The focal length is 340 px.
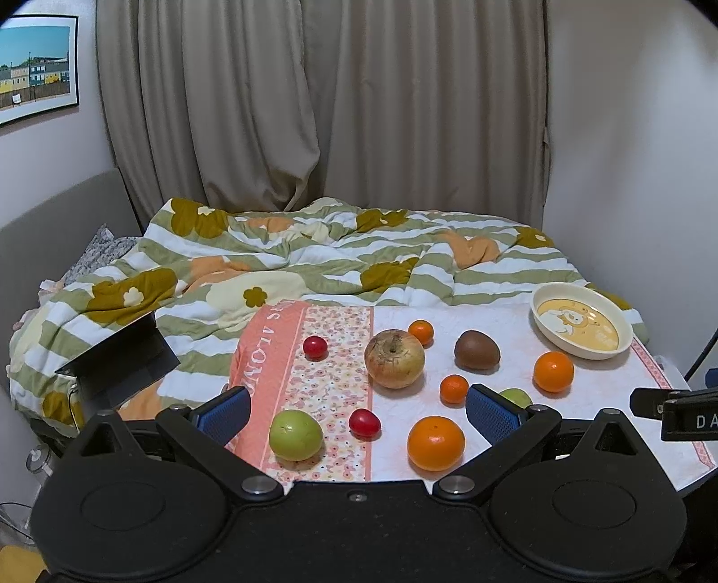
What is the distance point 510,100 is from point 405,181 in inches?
26.46

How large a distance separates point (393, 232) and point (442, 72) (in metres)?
0.792

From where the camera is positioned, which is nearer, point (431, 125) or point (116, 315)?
point (116, 315)

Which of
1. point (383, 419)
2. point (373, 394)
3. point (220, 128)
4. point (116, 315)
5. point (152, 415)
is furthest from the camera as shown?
point (220, 128)

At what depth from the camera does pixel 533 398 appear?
38.1 centimetres

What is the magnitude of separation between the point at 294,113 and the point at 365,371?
123.5 cm

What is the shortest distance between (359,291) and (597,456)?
0.882m

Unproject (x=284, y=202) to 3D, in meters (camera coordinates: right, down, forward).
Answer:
(-0.352, -0.525, 1.507)

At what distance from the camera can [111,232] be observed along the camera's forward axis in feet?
4.037

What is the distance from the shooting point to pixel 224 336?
80.2 cm

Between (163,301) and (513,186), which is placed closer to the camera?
(163,301)

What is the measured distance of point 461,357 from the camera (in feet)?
1.387

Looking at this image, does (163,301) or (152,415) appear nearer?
(152,415)

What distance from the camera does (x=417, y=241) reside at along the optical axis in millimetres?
1166

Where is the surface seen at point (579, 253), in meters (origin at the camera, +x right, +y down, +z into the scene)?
(0.926, -0.252, 1.172)

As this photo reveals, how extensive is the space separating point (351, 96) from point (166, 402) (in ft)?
4.441

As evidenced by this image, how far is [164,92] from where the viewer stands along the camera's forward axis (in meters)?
1.110

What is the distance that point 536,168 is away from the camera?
52.03 inches

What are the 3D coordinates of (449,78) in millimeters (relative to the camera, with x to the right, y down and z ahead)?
(409, -1056, 1196)

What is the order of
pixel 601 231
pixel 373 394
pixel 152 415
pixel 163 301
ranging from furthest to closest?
pixel 601 231, pixel 163 301, pixel 152 415, pixel 373 394

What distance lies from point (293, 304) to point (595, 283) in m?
1.163

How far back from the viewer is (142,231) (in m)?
1.495

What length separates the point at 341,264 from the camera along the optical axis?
3.369 ft
